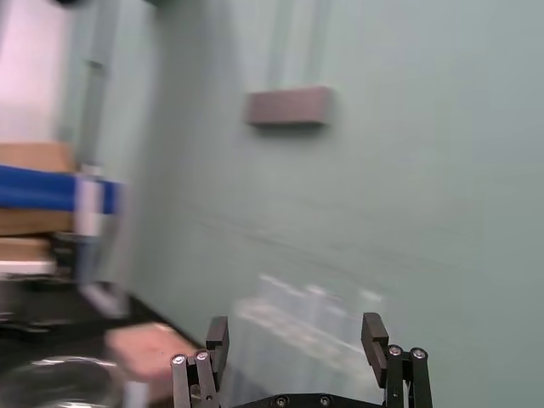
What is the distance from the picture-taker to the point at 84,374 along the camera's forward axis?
1.033ft

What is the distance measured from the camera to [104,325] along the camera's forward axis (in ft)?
2.050

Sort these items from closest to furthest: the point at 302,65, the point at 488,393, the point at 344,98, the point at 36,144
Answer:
the point at 488,393 → the point at 344,98 → the point at 302,65 → the point at 36,144

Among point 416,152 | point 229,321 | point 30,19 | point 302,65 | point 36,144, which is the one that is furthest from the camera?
point 30,19

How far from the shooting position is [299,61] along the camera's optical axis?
2.852ft

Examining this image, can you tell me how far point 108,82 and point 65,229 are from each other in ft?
2.610

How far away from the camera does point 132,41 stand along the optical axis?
157.1 cm

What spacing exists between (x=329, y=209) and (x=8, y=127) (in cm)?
241.2

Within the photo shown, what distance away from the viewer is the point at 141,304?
745 millimetres

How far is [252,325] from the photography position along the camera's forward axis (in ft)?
1.169

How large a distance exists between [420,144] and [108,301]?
2.343 feet

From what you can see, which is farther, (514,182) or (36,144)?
(36,144)

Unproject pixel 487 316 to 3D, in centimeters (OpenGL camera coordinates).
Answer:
(35.1, -17.7, -54.8)

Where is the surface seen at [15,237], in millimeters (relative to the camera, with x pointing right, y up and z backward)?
(-1253, -136, -1600)

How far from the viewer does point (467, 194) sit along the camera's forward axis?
1.919 feet

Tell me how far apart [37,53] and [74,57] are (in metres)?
0.282

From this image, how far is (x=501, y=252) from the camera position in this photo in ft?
1.783

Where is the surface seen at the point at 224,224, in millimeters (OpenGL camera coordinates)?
(-153, -47, -1019)

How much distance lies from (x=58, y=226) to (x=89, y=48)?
110.7cm

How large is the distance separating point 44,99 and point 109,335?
7.723 ft

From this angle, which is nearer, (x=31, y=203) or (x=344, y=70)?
(x=31, y=203)

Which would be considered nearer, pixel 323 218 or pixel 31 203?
pixel 31 203

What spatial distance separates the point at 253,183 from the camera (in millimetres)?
949
